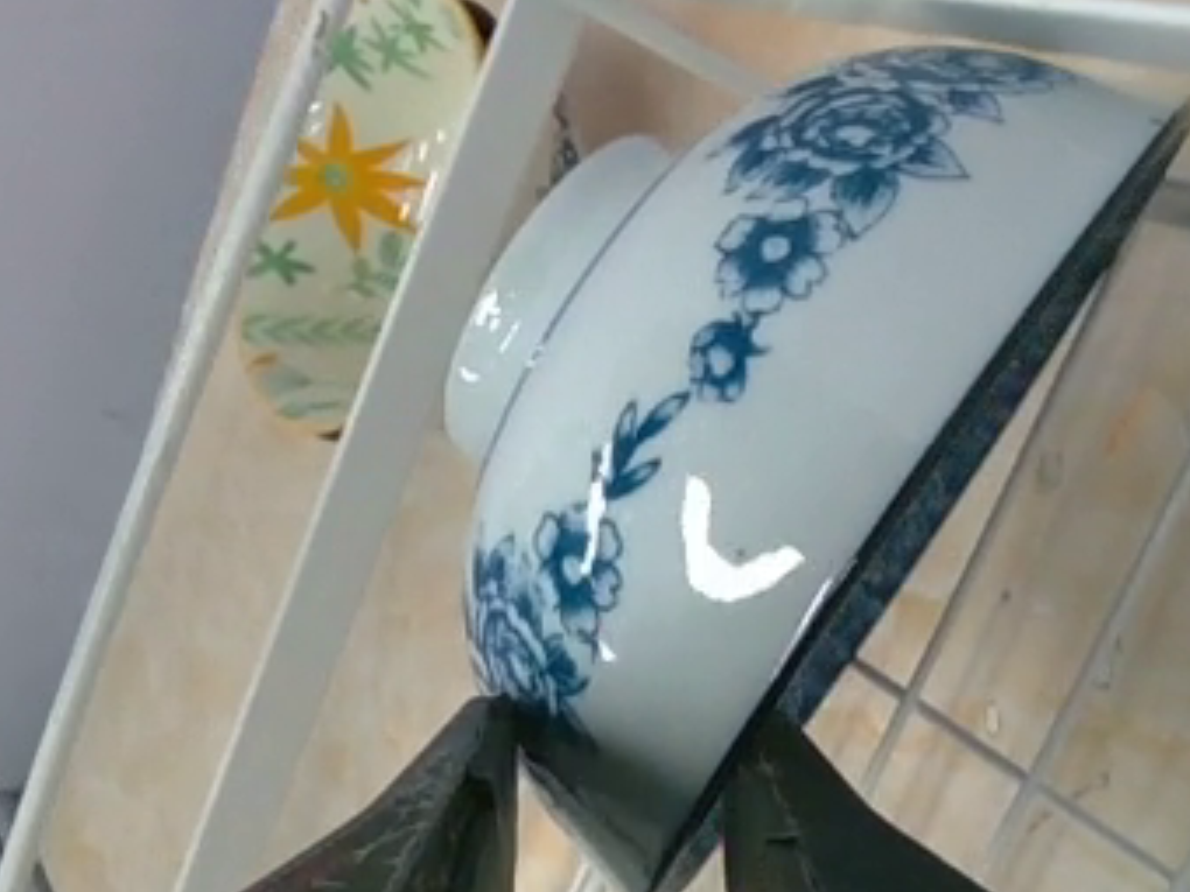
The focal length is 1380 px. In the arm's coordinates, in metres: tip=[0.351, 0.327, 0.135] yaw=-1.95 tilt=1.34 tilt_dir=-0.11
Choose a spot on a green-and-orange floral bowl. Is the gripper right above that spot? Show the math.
Green-and-orange floral bowl: at (386, 117)
Spot straight below the gripper: (626, 725)
Error right in the image ≈ -0.183 m
Error up in the image ≈ 0.217 m
Image right, in the arm's axes = (cos(yaw), sin(yaw)) = (cos(-1.95), sin(-1.95)) = (-0.370, -0.929)
Image up, in the arm's axes = (-sin(yaw), cos(yaw)) = (0.929, -0.370)
Move = error right × image right + error up × image up = -0.183 × (-0.370, -0.929) + 0.217 × (0.929, -0.370) = (0.269, 0.090) m
Goal = tip + move = (0.351, 0.327) + (0.269, 0.090) = (0.620, 0.417) m
Length of the move = √(0.269² + 0.090²) = 0.284 m
Lined up (within 0.02 m)? 0.284 ≥ 0.02, so no
